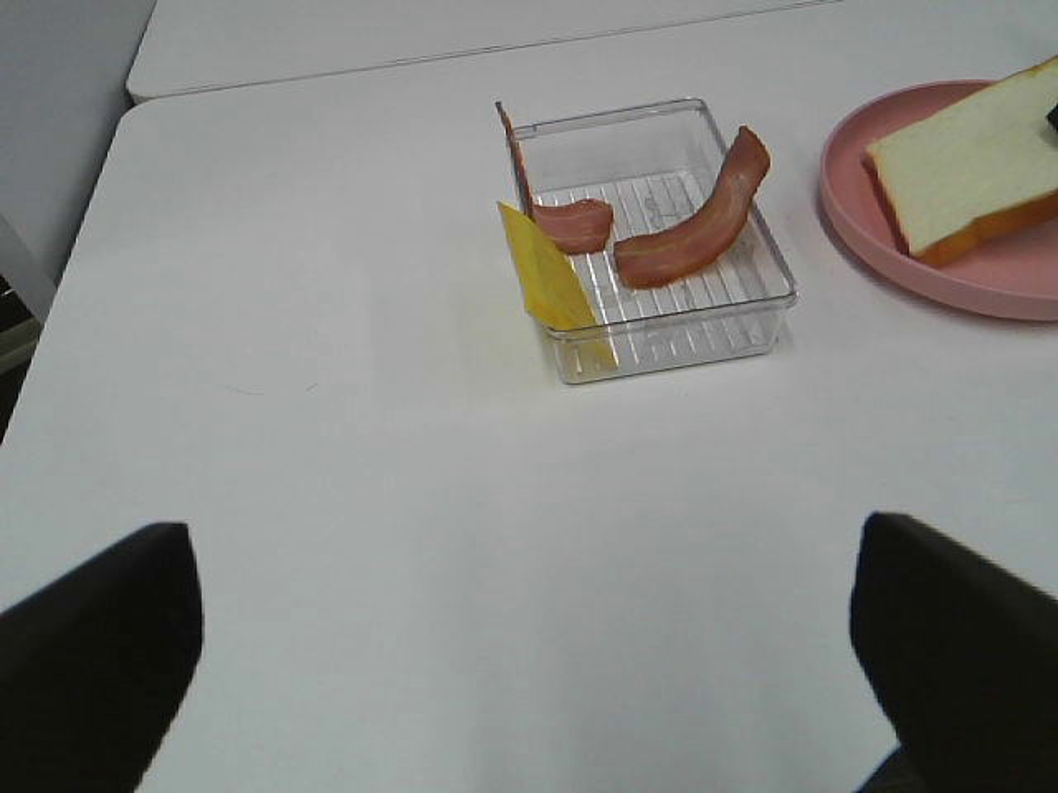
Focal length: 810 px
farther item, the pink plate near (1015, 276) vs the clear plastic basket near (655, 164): the clear plastic basket
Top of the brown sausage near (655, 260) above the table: 6.0 cm
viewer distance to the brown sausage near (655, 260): 49.8 cm
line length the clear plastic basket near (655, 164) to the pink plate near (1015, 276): 23.1 cm
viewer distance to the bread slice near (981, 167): 48.0 cm
